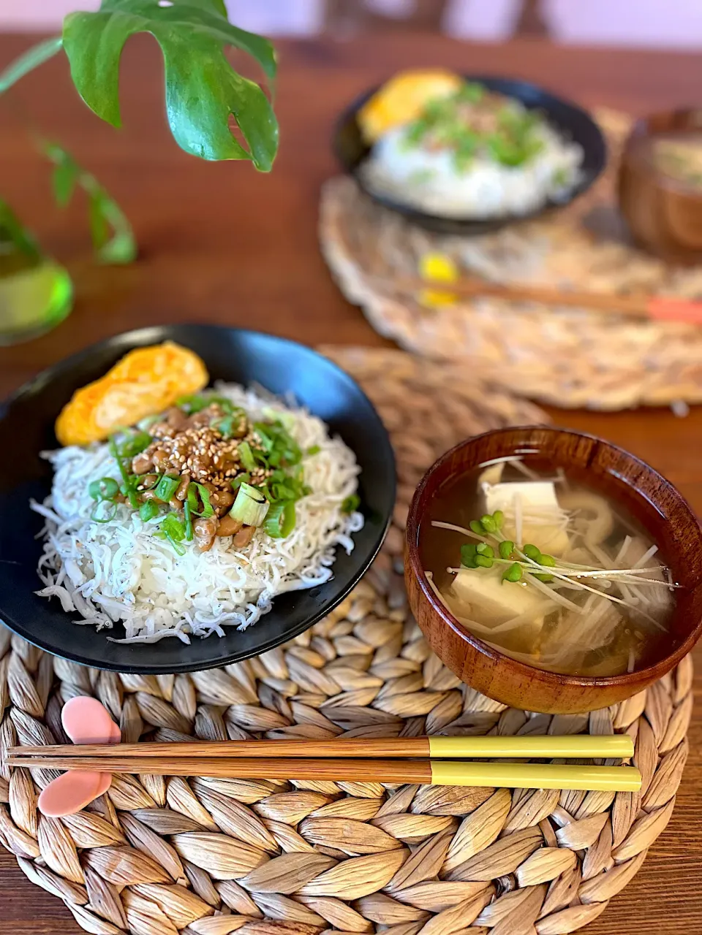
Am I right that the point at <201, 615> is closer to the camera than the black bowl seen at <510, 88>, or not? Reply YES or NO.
YES
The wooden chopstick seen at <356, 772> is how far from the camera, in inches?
16.5 inches
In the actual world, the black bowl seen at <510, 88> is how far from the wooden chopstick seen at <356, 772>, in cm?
47.8 centimeters
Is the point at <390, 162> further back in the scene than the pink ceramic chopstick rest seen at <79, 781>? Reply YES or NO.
YES
